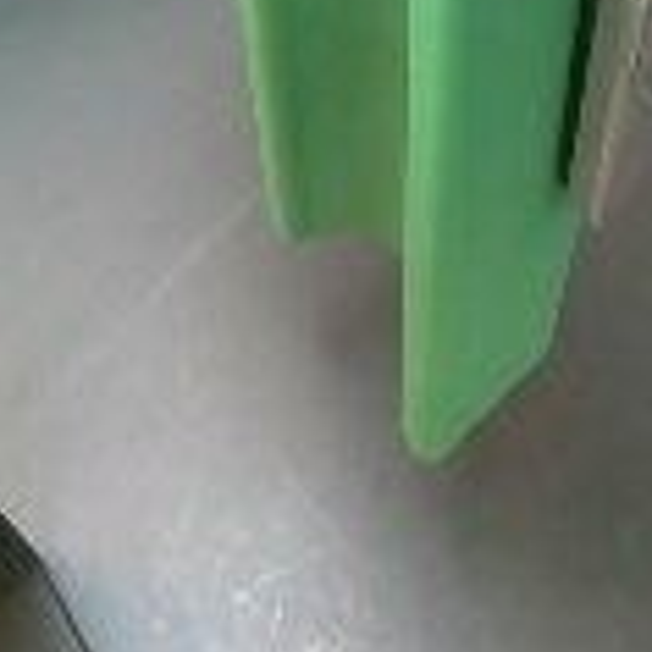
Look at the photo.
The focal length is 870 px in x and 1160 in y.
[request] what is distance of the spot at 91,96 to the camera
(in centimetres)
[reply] Roughly 26.4 cm
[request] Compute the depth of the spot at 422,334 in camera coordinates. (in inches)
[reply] Roughly 5.7 in
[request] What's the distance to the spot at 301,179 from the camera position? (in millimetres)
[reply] Roughly 179 mm
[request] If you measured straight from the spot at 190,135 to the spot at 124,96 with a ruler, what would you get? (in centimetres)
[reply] Roughly 2.4 cm
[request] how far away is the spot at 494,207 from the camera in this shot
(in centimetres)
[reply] Roughly 12.8 cm
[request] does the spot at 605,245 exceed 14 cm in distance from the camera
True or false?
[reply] True
